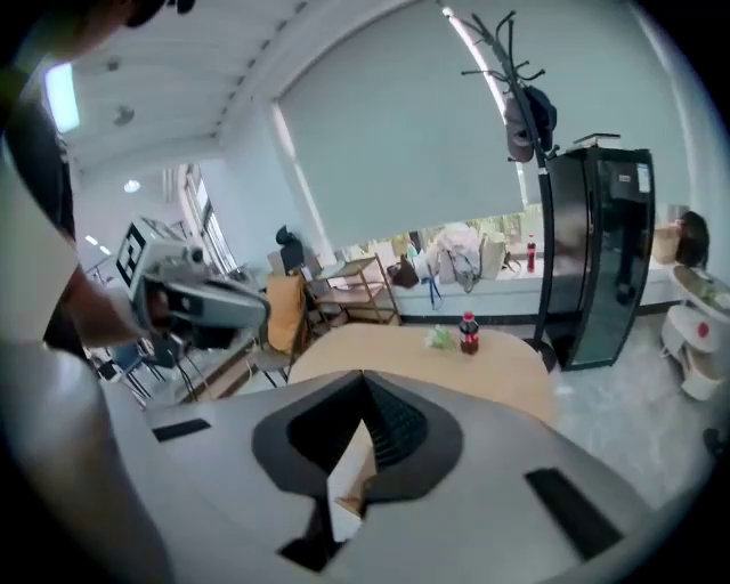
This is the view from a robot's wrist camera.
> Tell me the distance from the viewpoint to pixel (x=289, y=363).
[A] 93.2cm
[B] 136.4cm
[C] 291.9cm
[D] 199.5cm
[A] 93.2cm
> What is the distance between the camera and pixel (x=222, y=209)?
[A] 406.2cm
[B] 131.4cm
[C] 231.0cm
[C] 231.0cm
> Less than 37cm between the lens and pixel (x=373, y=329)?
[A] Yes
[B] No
[B] No
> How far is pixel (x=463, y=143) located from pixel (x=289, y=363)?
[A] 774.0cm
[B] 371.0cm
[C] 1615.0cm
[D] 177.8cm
[D] 177.8cm
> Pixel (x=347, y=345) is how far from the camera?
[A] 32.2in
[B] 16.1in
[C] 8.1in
[A] 32.2in
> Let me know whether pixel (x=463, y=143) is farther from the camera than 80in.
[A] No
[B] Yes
[A] No
